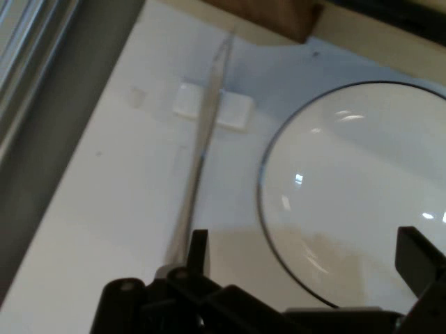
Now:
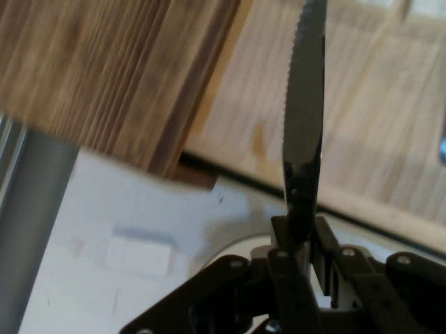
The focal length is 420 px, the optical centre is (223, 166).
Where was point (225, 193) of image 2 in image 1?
[321, 46]
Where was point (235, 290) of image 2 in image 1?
moved
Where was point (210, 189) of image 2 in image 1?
[302, 42]
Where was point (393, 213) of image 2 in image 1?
out of view
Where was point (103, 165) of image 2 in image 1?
[177, 10]
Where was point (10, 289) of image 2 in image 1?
[37, 178]
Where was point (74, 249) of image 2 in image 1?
[134, 100]
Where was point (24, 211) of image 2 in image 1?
[68, 86]
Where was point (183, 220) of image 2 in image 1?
[266, 74]
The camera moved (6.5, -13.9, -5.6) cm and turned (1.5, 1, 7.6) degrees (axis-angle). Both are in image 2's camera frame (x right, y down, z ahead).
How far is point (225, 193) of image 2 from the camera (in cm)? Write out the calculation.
Same point in image 1: (321, 46)
Lens distortion: small
Without the rotation = (321, 46) rotated by (-1.5, -1, -7.6) degrees = (297, 47)
Shift in y = 47 - 193 = -146 px
Pixels from centre = 47 - 166 = -119 px
Depth = (focal length * move down - pixels from centre * move ahead) / shift = (420 * (-13.9) - (-119) * (-5.6)) / (-146) = (-5838 - 666.4) / (-146) = -6504.4 / (-146) = 44.6 cm
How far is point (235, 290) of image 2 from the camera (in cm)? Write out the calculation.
Same point in image 1: it moved, so can't triangulate
Depth: about 12.9 cm
